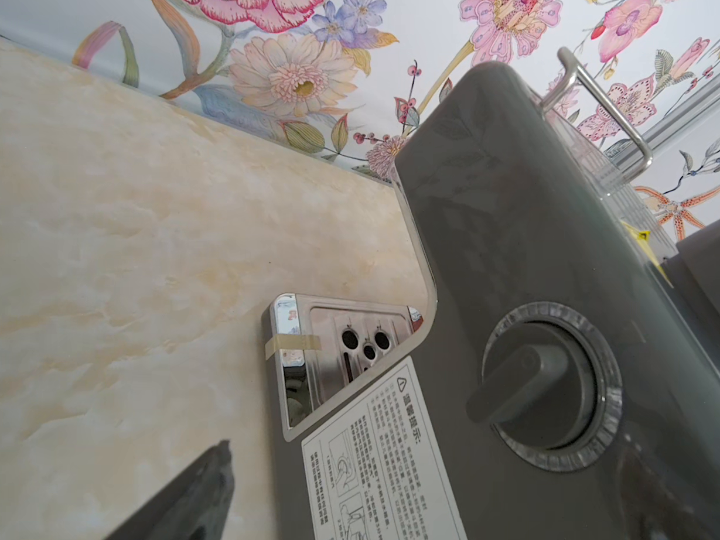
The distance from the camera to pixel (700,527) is 6 centimeters.
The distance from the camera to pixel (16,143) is 32 centimeters.
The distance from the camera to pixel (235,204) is 41 centimeters.
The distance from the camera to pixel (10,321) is 26 centimeters.
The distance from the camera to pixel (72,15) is 38 centimeters.
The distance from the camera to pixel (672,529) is 7 centimeters.
